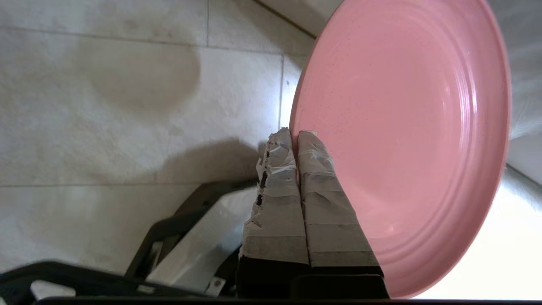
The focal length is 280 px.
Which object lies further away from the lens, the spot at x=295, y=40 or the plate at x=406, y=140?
The spot at x=295, y=40 is the farther one.
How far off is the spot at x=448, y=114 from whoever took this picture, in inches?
It's roughly 7.6 inches from the lens.
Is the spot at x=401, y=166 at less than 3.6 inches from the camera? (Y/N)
N
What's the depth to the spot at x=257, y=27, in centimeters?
Maybe 63.3 centimeters.
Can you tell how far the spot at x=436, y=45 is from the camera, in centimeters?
It's about 17.8 centimeters away.
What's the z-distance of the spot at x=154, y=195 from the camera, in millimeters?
675 millimeters from the camera.
